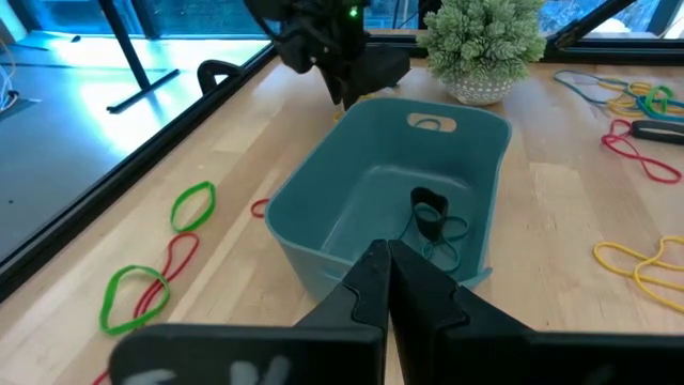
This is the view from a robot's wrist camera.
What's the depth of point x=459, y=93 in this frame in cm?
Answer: 46.5 centimetres
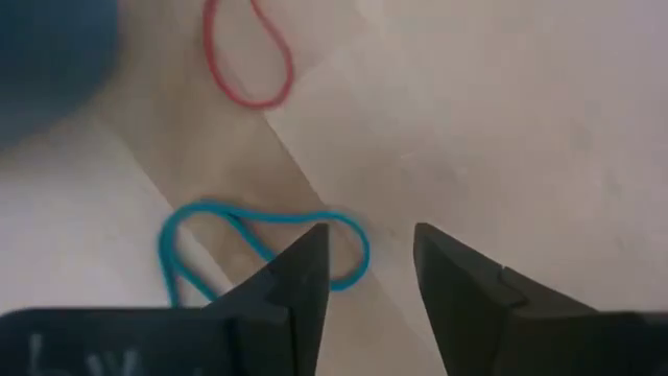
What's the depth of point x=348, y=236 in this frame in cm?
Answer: 12.7 centimetres
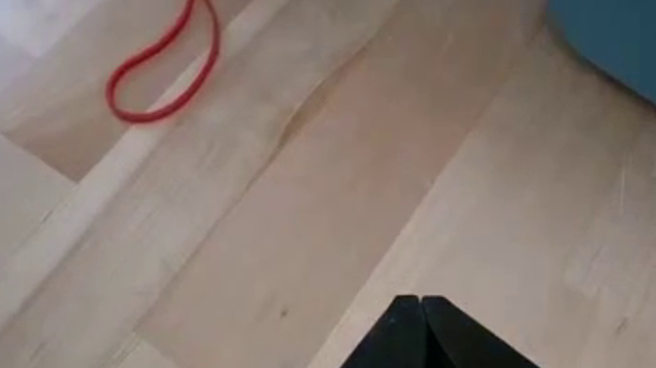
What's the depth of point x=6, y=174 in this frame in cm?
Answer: 19.5 centimetres
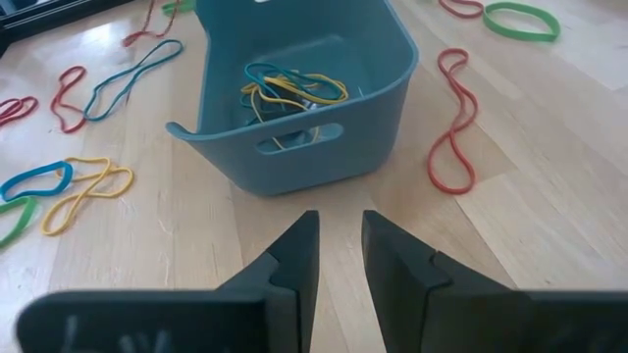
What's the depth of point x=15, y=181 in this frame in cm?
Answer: 29.8 centimetres
